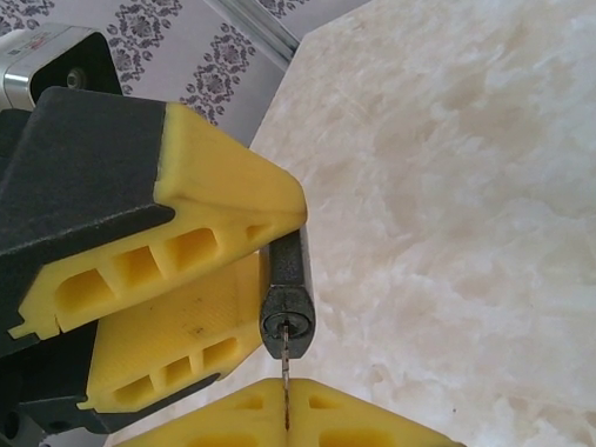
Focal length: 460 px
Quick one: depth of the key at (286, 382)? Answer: Approx. 87 millimeters.
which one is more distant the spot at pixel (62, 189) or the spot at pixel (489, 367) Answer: The spot at pixel (489, 367).
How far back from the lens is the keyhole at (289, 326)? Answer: Approx. 110 millimeters.
